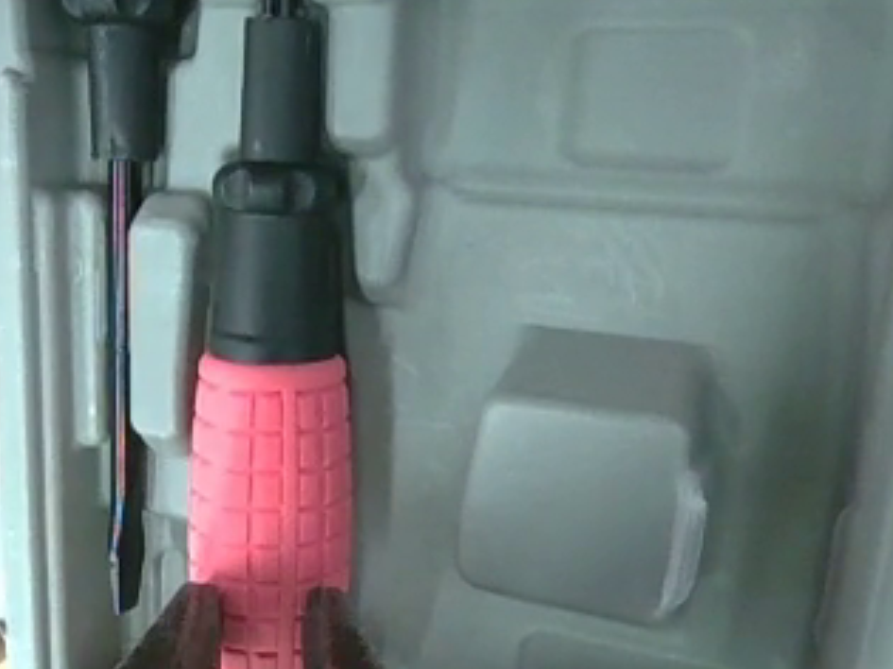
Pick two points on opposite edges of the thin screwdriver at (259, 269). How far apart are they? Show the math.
True span ≈ 1.6 cm
Opposite edges: (214, 269), (341, 269)
Span in the image = 341 - 214 = 127 px
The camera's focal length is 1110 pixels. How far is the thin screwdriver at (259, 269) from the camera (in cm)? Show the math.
Depth = focal length · true span / span in the image = 1110 · 1.6 / 127 = 14.0 cm
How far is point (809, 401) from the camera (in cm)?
12.5
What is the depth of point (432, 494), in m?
0.148
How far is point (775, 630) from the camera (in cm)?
12.9
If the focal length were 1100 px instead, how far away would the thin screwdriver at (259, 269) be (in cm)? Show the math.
Depth = focal length · true span / span in the image = 1100 · 1.6 / 127 = 13.9 cm
